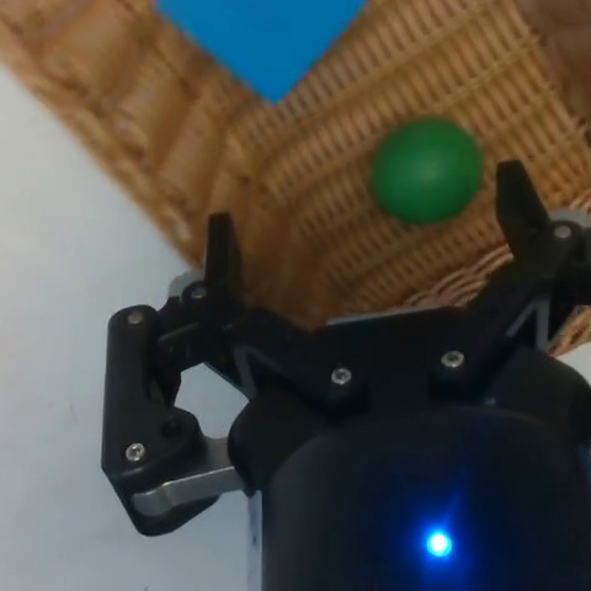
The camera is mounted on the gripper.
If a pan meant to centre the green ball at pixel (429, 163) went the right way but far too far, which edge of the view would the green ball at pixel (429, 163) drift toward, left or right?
left

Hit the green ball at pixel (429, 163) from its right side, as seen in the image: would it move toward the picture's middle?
yes

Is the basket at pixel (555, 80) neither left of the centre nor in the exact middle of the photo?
yes

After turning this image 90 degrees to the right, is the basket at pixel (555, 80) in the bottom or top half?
bottom

